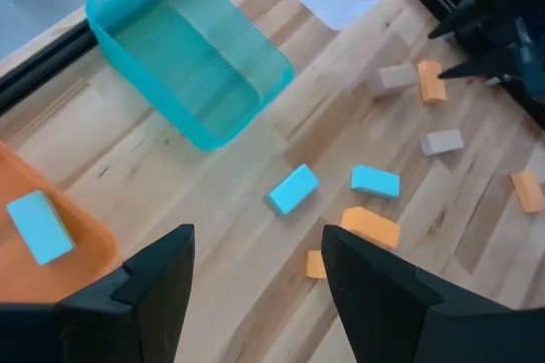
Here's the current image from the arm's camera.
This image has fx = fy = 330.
Input: Measure how far the teal bin seen at (193, 71) is from the gripper's fingertips.
Output: ~12.5 in
